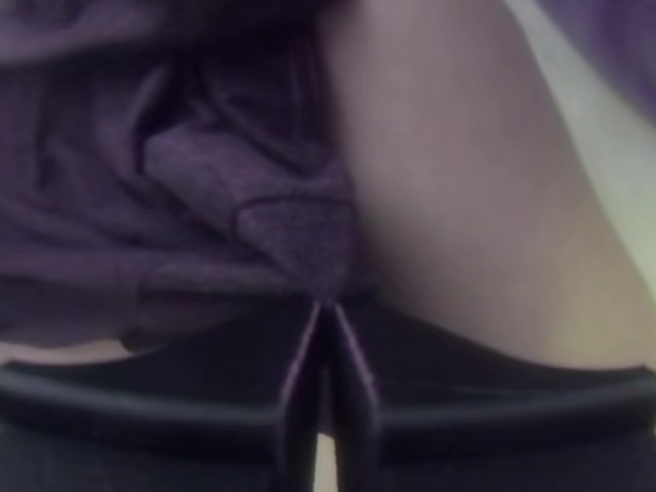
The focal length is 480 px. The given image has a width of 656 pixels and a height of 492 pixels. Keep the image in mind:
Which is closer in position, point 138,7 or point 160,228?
point 138,7

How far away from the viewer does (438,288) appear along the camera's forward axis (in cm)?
21.2

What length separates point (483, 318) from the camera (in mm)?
209

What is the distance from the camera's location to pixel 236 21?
6.18 inches

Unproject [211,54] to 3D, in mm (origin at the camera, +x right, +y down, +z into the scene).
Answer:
(-45, -71, 168)

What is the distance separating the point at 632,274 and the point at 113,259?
0.267m

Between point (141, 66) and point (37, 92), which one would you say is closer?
point (141, 66)

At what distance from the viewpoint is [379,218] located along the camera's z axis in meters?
0.211

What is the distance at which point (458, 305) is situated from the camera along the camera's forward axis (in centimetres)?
21.1

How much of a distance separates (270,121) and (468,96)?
0.077 m

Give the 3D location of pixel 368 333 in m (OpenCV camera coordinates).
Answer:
(0.006, 0.014, 0.073)

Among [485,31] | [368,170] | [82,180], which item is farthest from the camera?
[82,180]

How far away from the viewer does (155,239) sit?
0.239m

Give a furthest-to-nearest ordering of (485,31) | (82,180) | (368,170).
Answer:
(82,180), (368,170), (485,31)

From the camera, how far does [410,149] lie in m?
0.191

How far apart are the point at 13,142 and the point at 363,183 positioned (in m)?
0.250

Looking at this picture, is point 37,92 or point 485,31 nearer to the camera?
point 485,31

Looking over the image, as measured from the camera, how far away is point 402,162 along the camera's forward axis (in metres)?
0.195

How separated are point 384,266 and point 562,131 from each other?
0.098 meters

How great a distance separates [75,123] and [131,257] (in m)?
0.082

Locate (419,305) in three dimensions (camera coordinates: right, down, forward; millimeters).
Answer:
(42, 28, 220)

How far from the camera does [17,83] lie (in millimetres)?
250

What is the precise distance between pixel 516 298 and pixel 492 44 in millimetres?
107
